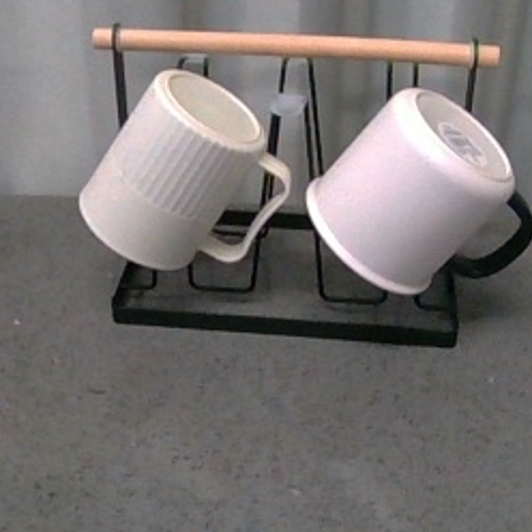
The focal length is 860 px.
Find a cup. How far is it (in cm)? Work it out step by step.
Position in the image: (179, 161)
Opposite edges: (137, 262), (243, 104)
Apparent size = sqrt((243 - 137)**2 + (262 - 104)**2) = 190 px
Actual size ~ 11.5 cm
Distance from the camera = focal length * actual size / apparent size = 860 * 11.5 / 190 = 52.1 cm
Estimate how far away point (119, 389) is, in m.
0.51
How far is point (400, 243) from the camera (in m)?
0.47
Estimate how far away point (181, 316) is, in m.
0.56
